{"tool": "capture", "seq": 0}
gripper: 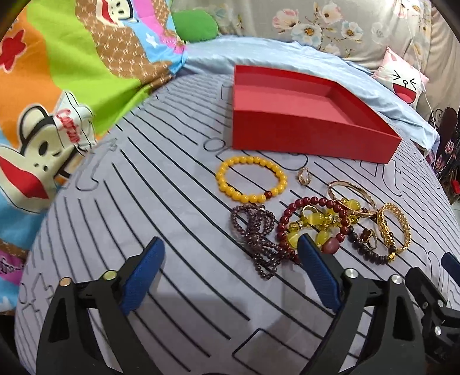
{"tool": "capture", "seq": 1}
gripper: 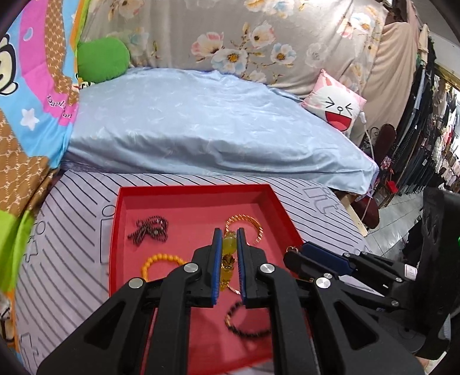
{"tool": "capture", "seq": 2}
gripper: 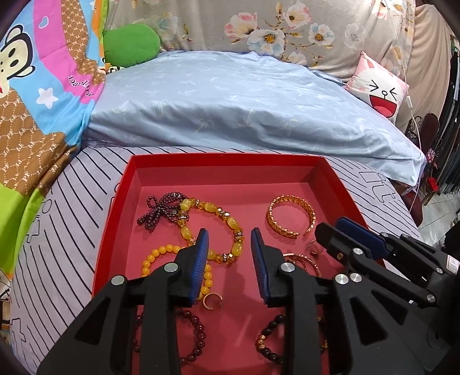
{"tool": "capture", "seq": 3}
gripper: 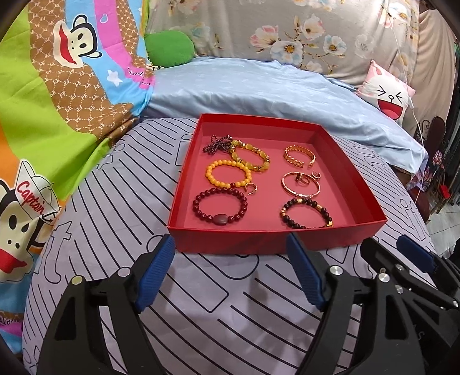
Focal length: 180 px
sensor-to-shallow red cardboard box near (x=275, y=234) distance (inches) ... 5.8
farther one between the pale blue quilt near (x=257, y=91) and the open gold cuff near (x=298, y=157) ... pale blue quilt
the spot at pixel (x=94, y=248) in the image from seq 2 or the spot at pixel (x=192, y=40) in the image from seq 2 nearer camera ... spot at pixel (x=94, y=248) in the image from seq 2
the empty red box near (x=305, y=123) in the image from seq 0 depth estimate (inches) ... 6.5
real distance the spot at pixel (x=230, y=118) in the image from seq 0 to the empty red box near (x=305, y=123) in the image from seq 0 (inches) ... 4.7
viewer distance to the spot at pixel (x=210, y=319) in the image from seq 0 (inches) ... 3.7
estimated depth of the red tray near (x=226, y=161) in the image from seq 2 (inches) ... 8.0
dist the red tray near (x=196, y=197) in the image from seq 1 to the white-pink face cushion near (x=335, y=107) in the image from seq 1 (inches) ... 41.9
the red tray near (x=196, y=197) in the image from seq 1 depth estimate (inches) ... 10.9
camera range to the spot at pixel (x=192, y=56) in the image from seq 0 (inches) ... 18.0
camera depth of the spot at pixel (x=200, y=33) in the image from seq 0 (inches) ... 30.5
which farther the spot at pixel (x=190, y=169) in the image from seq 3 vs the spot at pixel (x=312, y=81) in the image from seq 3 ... spot at pixel (x=312, y=81) in the image from seq 3
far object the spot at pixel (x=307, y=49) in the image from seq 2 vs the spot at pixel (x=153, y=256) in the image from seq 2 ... spot at pixel (x=307, y=49) in the image from seq 2
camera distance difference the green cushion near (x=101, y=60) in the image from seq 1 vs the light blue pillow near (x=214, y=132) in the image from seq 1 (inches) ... 4.7
